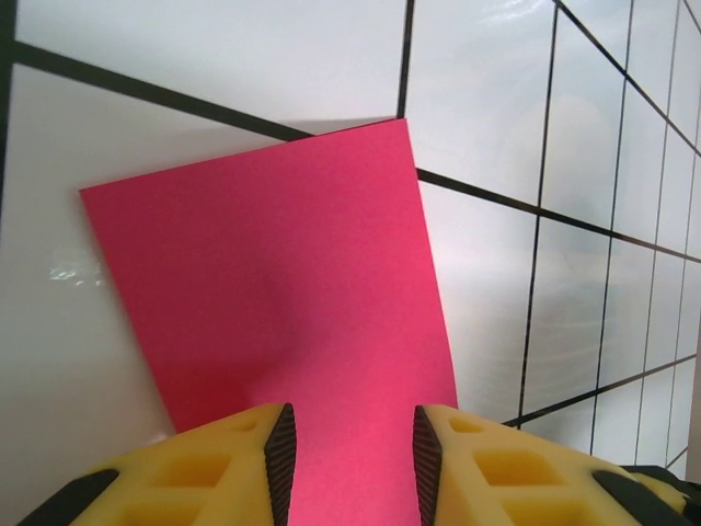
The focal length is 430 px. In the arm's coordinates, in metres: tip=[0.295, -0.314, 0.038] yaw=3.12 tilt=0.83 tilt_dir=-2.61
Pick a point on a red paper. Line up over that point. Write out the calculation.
Red paper: at (274, 274)
Where the gripper would land: (280, 389)
Error right in the image ≈ -0.002 m
Error up in the image ≈ 0.031 m
Image right, in the arm's axes = (cos(yaw), sin(yaw)) = (cos(3.12), sin(3.12)) = (-1.000, 0.022)
Image up, in the arm's axes = (-sin(yaw), cos(yaw)) = (-0.022, -1.000)
Move = error right × image right + error up × image up = -0.002 × (-1.000, 0.022) + 0.031 × (-0.022, -1.000) = (0.001, -0.031) m
Goal = tip + move = (0.295, -0.314) + (0.001, -0.031) = (0.296, -0.345) m
Distance to move = √(0.001² + (-0.031)²) = 0.031 m
Lined up to begin with (within 0.02 m)? 0.031 ≥ 0.02, so no
